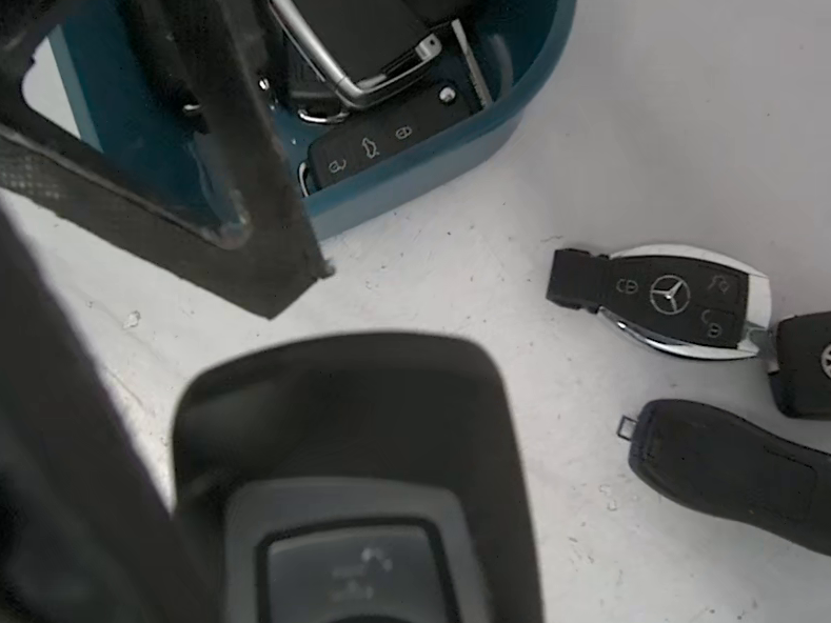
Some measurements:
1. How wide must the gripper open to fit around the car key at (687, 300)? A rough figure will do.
To grasp the car key at (687, 300), the gripper must open about 34 mm.
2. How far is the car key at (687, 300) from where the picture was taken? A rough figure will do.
From the lens, the car key at (687, 300) is about 247 mm away.
